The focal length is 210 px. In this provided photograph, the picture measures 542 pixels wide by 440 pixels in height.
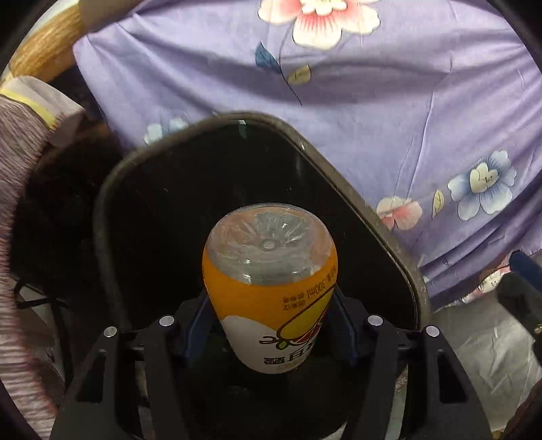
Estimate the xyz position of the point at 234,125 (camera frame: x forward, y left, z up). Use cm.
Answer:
(20.7, 4.1, 11.2)

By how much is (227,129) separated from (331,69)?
0.158 m

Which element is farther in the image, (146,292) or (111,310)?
(146,292)

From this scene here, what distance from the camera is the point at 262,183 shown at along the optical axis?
0.277m

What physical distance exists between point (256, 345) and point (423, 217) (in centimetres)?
36.7

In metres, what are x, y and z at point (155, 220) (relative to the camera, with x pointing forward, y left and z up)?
(0.241, 0.151, 0.009)

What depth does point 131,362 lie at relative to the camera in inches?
2.36

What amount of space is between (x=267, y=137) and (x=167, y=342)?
206 millimetres

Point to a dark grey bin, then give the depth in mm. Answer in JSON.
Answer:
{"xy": [383, 223], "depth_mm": 147}

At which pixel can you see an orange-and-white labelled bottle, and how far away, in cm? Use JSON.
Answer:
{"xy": [271, 291], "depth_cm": 7.3}

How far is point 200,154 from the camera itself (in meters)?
0.219

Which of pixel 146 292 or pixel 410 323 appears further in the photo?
pixel 146 292

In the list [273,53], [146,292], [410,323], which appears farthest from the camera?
[273,53]

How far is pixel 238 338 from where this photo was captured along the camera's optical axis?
0.301 feet

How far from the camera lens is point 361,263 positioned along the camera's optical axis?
177 mm

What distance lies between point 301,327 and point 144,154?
0.211 m

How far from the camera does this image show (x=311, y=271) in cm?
7.8

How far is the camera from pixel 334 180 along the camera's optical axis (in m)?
0.165

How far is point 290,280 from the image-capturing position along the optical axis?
0.243 feet
